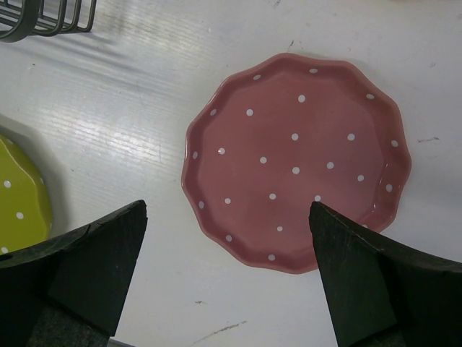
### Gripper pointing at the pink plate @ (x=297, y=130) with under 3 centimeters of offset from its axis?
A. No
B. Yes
A.

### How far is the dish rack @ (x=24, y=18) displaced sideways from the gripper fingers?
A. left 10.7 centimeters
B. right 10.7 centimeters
A.

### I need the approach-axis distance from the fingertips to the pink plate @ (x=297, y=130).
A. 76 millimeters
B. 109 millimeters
B.

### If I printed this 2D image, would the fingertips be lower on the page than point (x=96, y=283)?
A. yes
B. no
B.

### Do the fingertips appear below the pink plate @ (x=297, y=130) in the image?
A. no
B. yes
B.

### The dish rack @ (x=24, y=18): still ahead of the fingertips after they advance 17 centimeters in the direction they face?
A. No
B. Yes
A.

